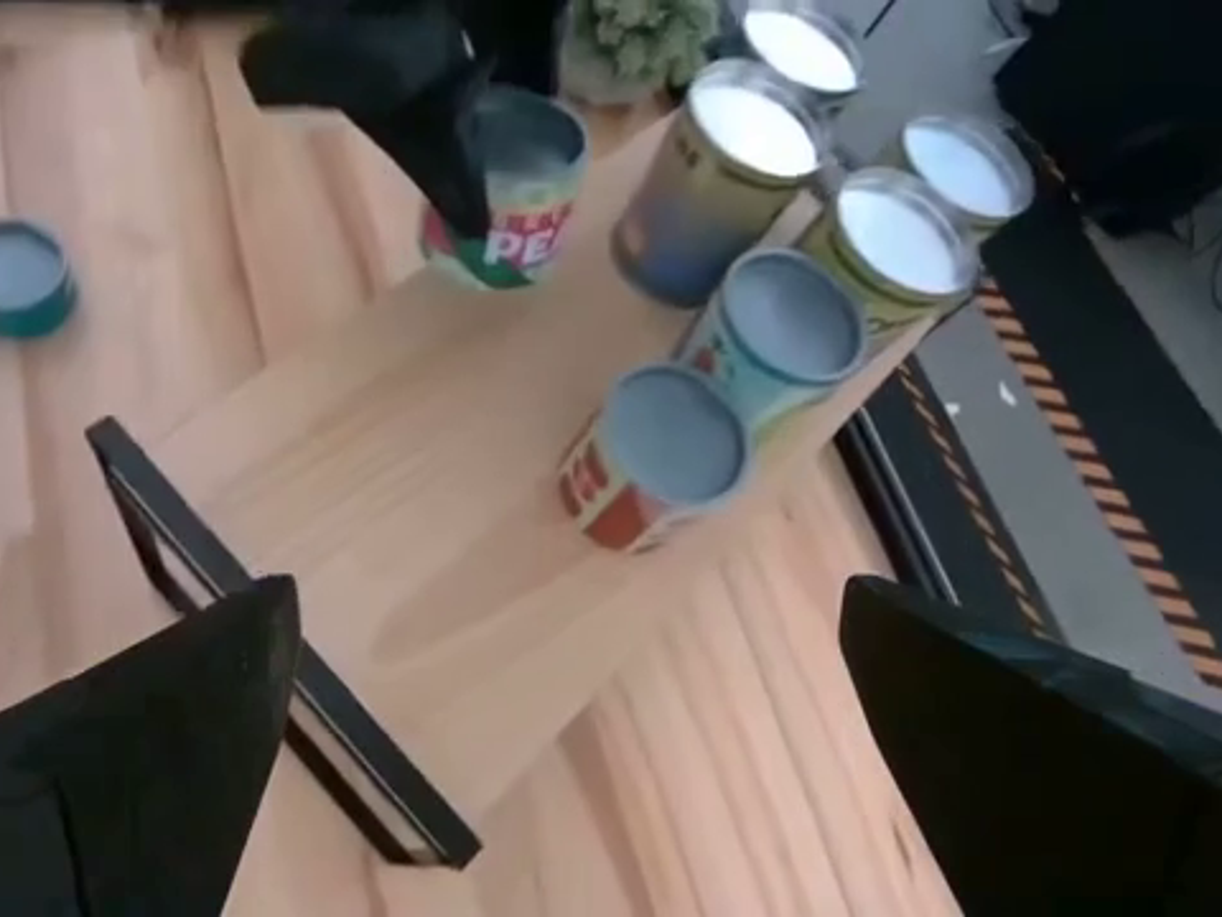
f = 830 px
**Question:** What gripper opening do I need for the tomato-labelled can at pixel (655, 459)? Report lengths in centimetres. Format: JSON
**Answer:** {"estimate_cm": 5.6}

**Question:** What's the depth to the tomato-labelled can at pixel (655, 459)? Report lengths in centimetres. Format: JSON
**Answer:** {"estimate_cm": 32.4}

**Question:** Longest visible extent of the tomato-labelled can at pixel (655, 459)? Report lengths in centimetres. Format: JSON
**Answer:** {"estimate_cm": 8.1}

